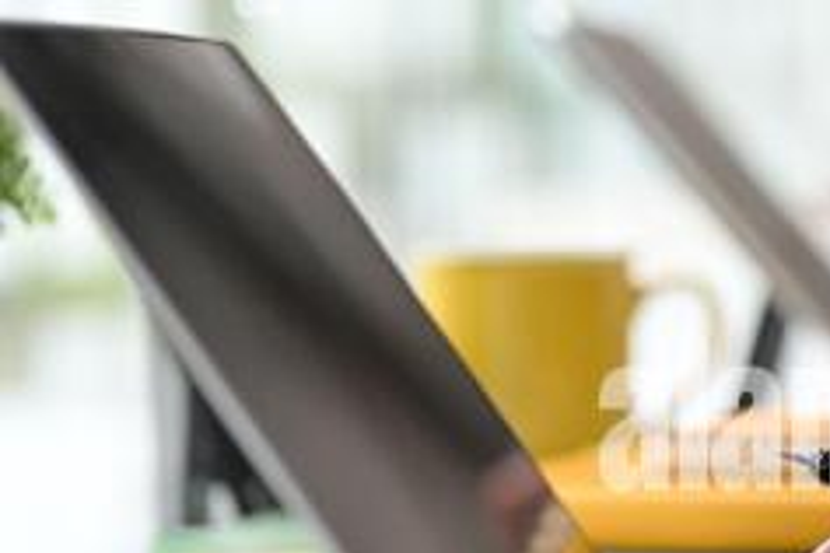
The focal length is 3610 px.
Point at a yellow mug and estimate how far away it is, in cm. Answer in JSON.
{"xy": [551, 334], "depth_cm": 137.6}
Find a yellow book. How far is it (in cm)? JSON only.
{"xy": [733, 502], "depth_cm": 113.4}
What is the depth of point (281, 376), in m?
0.908
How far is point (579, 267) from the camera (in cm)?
139.1
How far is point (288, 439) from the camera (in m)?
0.887
